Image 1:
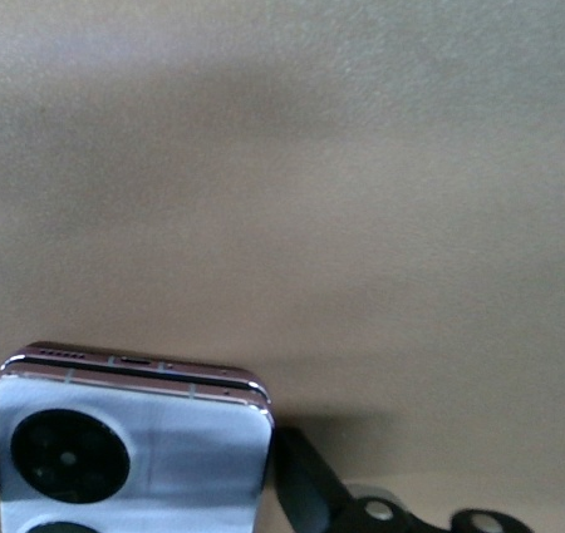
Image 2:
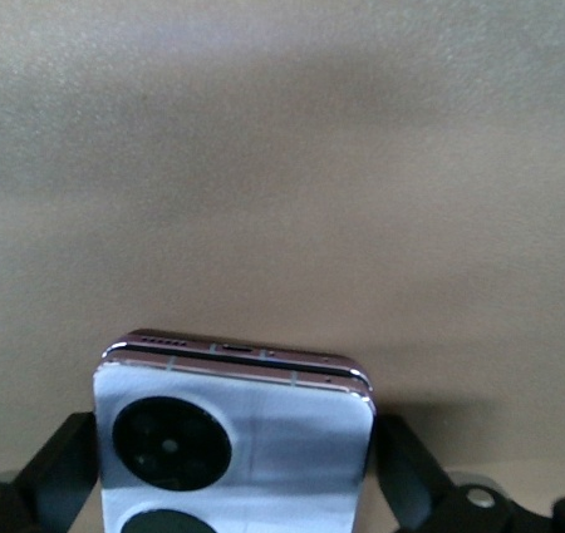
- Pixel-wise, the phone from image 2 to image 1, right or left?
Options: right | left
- left
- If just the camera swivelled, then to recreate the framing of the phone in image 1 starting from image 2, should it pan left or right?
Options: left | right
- right
